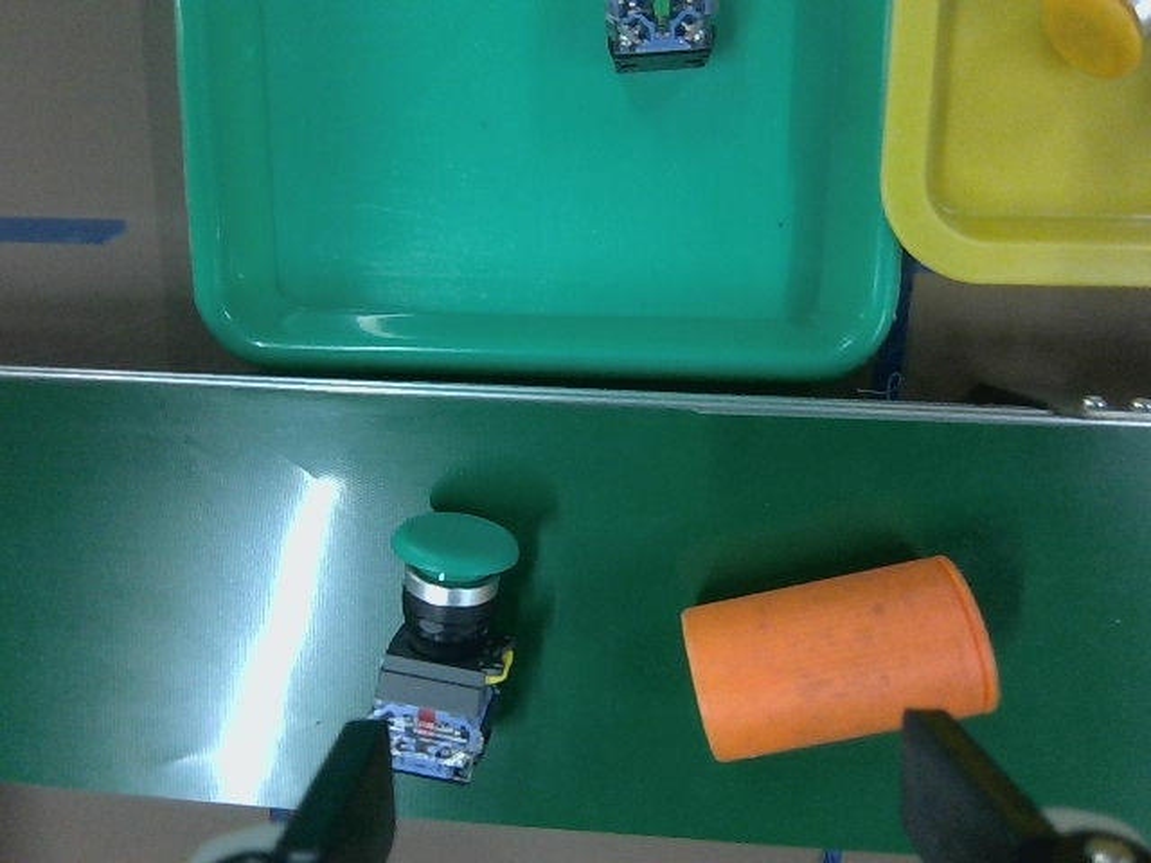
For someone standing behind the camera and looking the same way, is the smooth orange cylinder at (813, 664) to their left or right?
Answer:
right
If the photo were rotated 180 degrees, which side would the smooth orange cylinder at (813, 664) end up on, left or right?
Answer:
left
